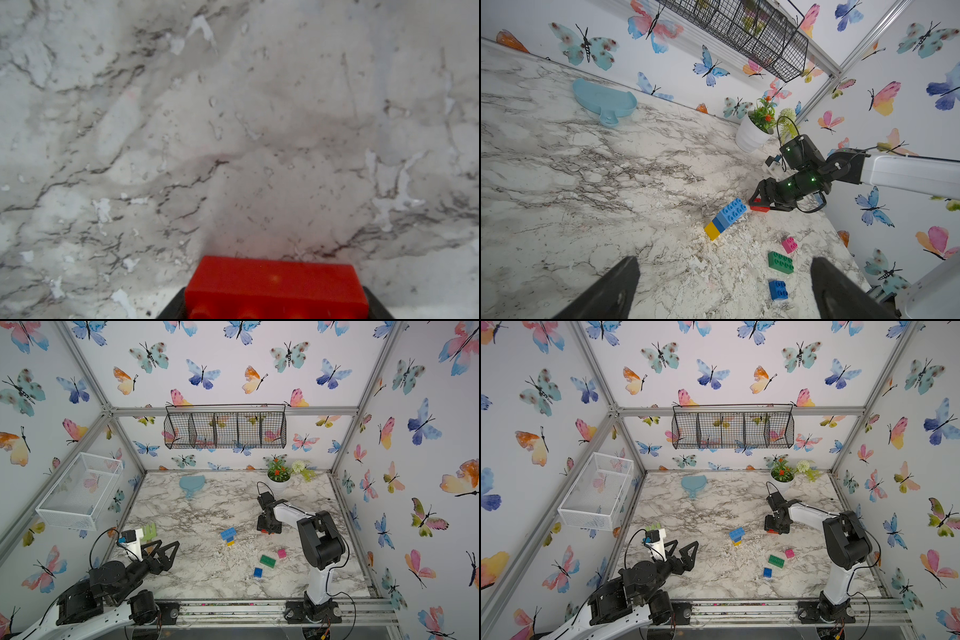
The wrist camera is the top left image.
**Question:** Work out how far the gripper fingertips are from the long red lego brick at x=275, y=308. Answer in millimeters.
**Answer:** 18 mm

